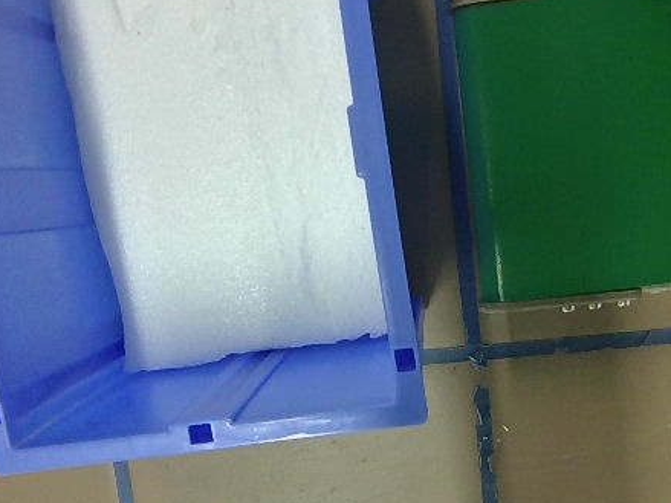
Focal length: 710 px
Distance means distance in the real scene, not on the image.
The vector from point (150,422) to point (106,219) has a length of 139 millimetres.
Between point (191,254) and point (410,337), the greater distance from the camera belongs to point (191,254).
The distance from the camera to point (78,288) comes out to 402 millimetres.
In the real scene, point (74,375) and point (410,337) are separated by 195 millimetres, point to point.
As for point (74,375) and point (150,422), the farther away is point (74,375).
Point (459,133) lies at roughly 425 millimetres from the camera.
From the viewpoint of this photo, point (106,219) is 422 millimetres away.
In the real scene, point (459,133) and point (191,254) are separated by 173 millimetres, point to point.
